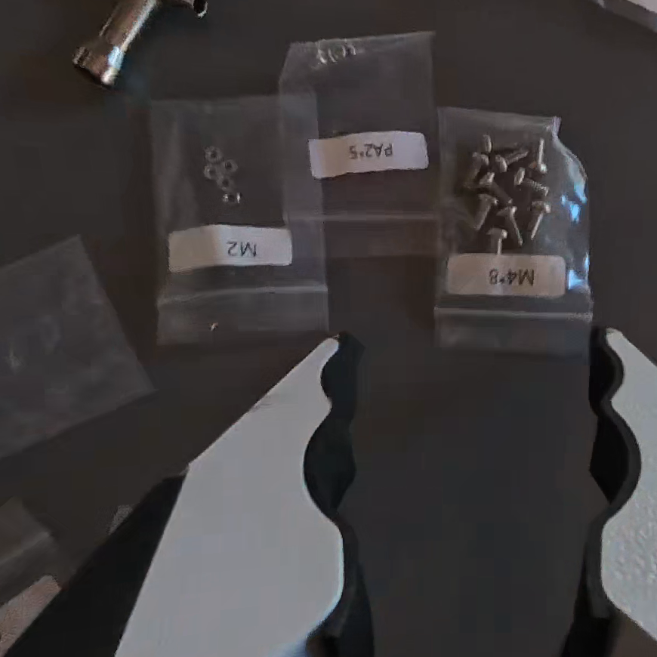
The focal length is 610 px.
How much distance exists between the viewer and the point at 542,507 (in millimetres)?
144

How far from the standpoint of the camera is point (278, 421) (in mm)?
107

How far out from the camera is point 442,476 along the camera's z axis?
0.149 meters

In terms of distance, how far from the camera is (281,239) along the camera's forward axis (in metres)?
0.161

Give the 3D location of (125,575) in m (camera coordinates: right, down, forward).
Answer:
(-0.024, 0.032, 0.082)

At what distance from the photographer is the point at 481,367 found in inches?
5.99

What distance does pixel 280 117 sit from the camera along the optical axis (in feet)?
0.551

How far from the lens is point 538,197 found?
0.154 meters

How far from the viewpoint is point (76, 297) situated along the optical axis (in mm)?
167

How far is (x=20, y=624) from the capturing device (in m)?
0.155
